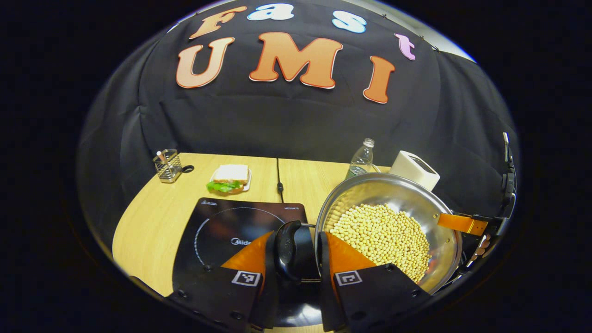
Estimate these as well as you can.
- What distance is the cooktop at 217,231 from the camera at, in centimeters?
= 22.4
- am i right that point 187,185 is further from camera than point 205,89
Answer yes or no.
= No.
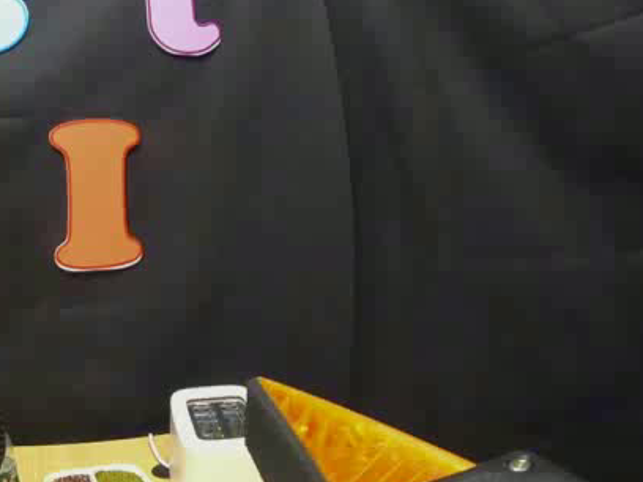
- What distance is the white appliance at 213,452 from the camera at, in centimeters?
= 55.6
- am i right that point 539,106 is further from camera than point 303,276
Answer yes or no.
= No.
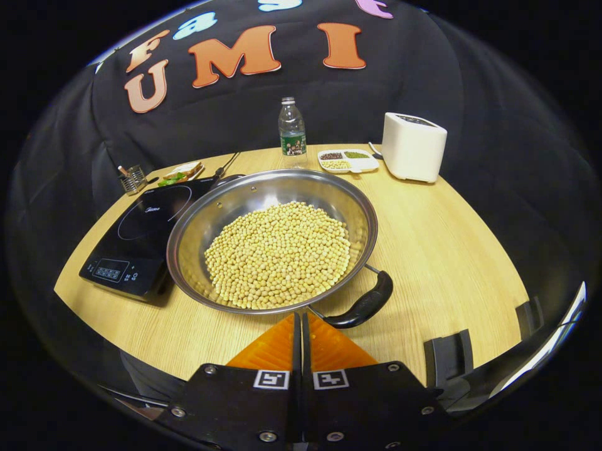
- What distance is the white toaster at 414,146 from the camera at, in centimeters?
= 36.3
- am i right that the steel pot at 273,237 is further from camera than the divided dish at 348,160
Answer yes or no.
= No.
